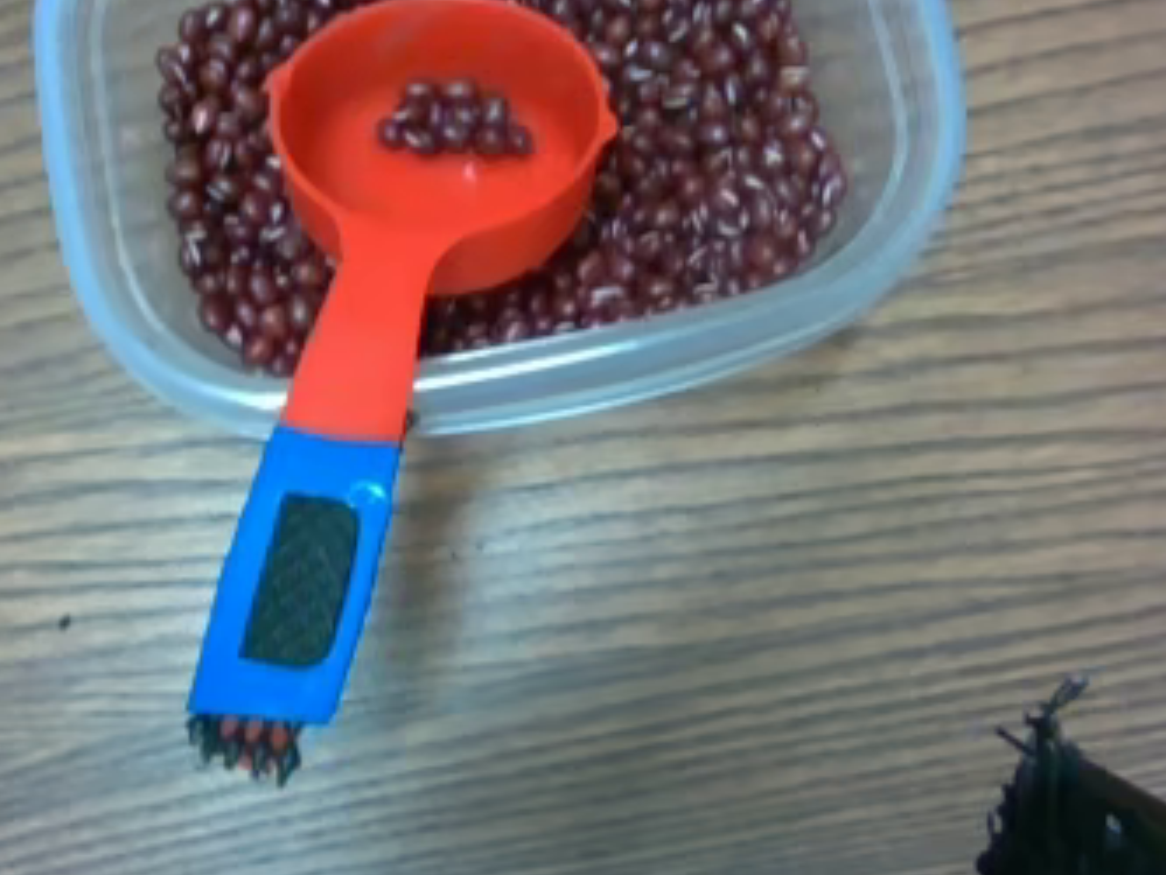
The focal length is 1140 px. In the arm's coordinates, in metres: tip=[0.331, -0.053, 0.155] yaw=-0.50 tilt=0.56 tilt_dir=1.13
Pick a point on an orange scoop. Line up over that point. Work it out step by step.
Orange scoop: at (449, 253)
Where the gripper would land: (483, 636)
Offset right in the image ≈ -0.005 m
Offset up in the image ≈ 0.071 m
Image right, in the arm's axes = (cos(yaw), sin(yaw)) = (cos(-0.50), sin(-0.50)) = (0.878, -0.479)
Image up, in the arm's axes = (-sin(yaw), cos(yaw)) = (0.479, 0.878)
Move = offset right × image right + offset up × image up = -0.005 × (0.878, -0.479) + 0.071 × (0.479, 0.878) = (0.030, 0.065) m
Goal = tip + move = (0.331, -0.053) + (0.030, 0.065) = (0.361, 0.012) m
Length of the move = √(0.030² + 0.065²) = 0.072 m
Already lined up (within 0.02 m)? 0.072 ≥ 0.02, so no
